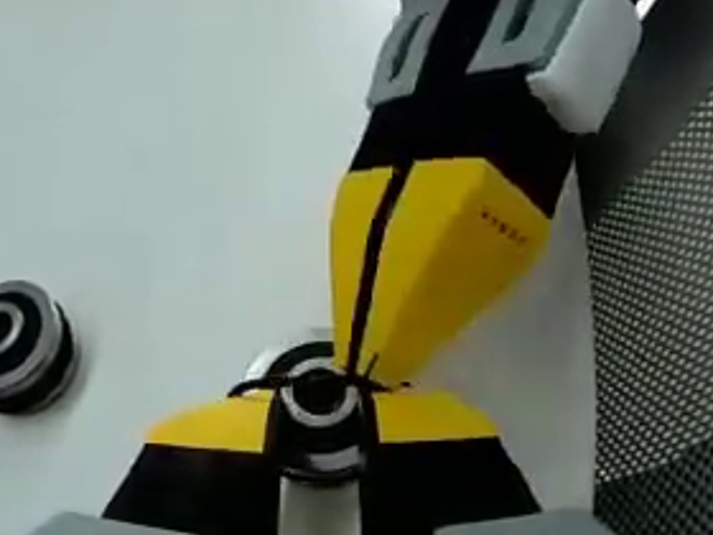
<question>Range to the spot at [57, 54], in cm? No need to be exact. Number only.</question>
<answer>27</answer>
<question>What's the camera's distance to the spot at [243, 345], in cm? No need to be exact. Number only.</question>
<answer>16</answer>
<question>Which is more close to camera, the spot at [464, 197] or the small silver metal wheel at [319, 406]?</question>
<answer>spot at [464, 197]</answer>
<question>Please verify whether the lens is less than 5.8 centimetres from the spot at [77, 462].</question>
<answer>No</answer>
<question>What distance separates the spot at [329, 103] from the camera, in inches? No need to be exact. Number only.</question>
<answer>9</answer>
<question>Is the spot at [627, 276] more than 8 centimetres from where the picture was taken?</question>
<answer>Yes</answer>
